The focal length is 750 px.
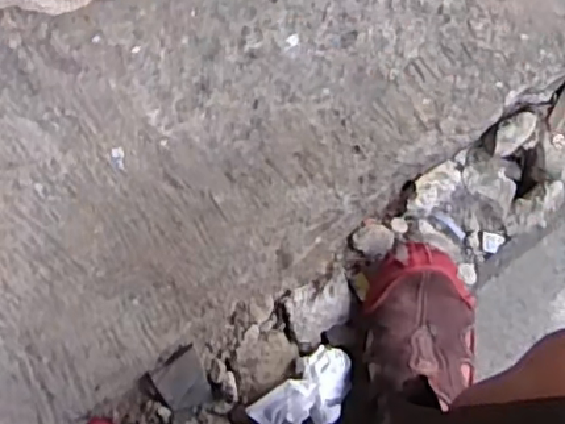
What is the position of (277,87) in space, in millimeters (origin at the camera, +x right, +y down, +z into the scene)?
(-4, -87, 518)

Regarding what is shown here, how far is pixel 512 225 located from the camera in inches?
28.48

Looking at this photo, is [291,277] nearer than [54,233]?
No

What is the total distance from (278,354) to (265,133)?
24.4 centimetres

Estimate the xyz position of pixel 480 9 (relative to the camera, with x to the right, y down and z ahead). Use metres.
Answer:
(0.148, -0.152, 0.563)

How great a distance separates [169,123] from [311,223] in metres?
0.150

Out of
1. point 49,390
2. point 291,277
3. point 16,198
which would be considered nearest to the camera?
point 16,198

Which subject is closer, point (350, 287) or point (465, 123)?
point (465, 123)

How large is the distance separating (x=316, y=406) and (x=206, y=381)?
0.327 feet

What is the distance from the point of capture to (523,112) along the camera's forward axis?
0.710 metres

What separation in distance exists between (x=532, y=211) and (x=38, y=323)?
17.96 inches

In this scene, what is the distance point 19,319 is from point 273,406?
25.1cm

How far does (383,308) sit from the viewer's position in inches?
26.75

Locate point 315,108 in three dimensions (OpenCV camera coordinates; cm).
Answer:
(2.4, -7.4, 53.6)

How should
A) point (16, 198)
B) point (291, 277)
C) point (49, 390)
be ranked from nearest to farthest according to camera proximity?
point (16, 198) < point (49, 390) < point (291, 277)

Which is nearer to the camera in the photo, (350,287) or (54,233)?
(54,233)

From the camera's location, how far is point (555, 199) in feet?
2.372

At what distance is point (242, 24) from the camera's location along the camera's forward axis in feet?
1.618

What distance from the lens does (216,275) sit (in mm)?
565

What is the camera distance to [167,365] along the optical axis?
25.96 inches

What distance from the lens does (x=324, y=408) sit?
2.231 feet

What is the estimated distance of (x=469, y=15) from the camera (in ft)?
1.842
